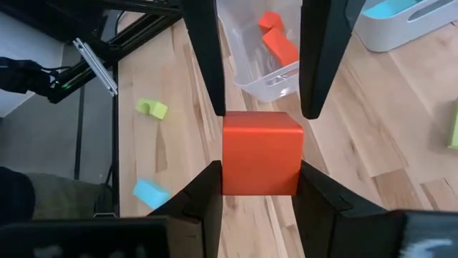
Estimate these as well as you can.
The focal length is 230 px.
Operator: Work out the camera-relative left/right, up/down and forward/back move that takes the long red block at (262, 135) to the spot where the blue block at (150, 193) is. I need it in centimetres.
Robot: left 15.7 / down 10.9 / forward 32.2
Operator: To get the green block at (152, 107) onto the blue block at (150, 193), is the required image direction down or up?
Robot: down
Operator: width of the long red block at (262, 135) more than 6.2 centimeters? Write 1 for yes and 0 for no.
Robot: 0
Operator: Horizontal direction for moving the green block at (152, 107) to the long red block at (262, 135)? (left/right)
Robot: right
